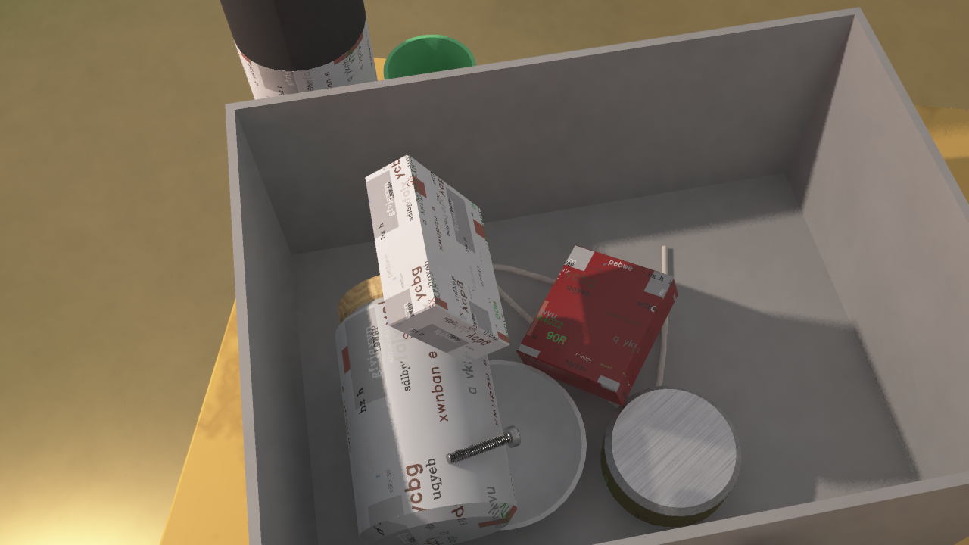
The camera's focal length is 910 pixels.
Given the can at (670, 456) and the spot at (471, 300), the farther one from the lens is the can at (670, 456).
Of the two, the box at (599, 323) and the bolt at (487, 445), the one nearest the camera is the bolt.
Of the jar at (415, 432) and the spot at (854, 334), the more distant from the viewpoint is the spot at (854, 334).
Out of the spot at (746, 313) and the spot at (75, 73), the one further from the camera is the spot at (75, 73).
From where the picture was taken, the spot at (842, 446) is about 605 mm away.
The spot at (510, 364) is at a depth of 606 mm.
